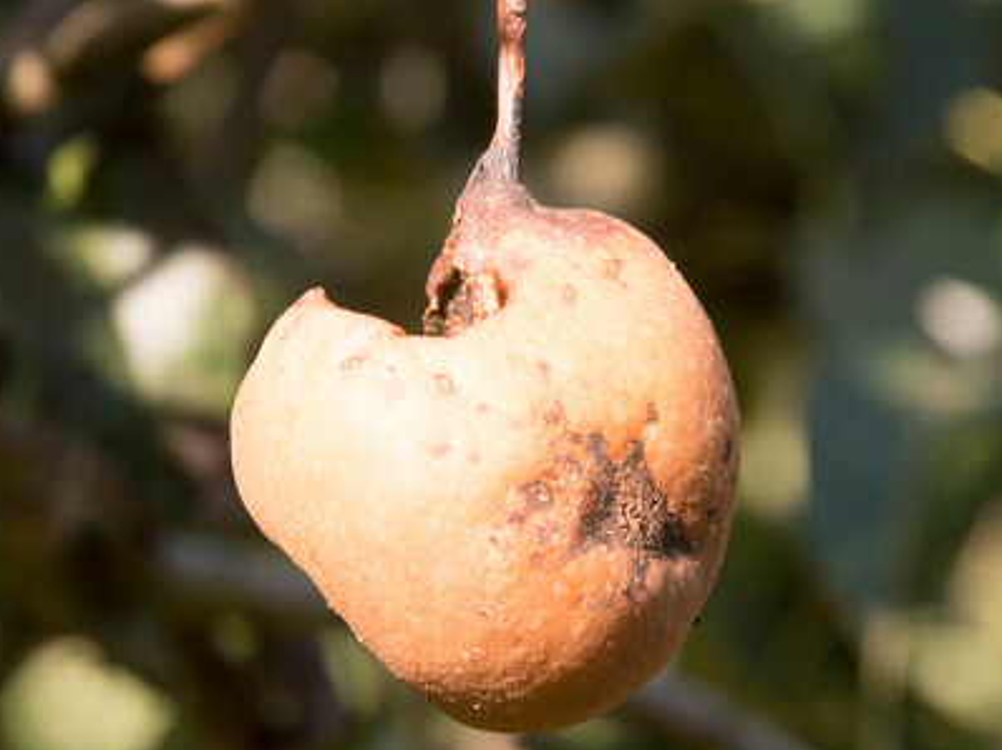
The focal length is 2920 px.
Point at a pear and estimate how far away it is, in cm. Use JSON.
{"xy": [504, 464], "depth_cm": 32.0}
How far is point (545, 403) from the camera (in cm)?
32.4
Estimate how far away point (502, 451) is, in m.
0.32
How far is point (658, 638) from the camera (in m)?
0.34
